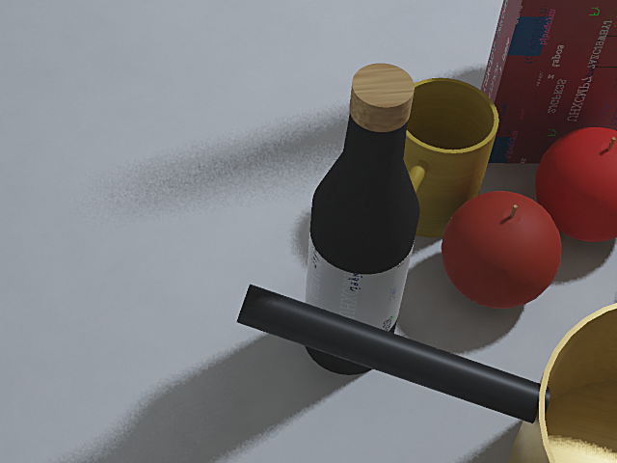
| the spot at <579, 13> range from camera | 628 mm |
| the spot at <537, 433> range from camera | 514 mm |
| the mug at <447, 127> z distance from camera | 702 mm |
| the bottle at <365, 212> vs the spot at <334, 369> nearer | The bottle at <365, 212> |
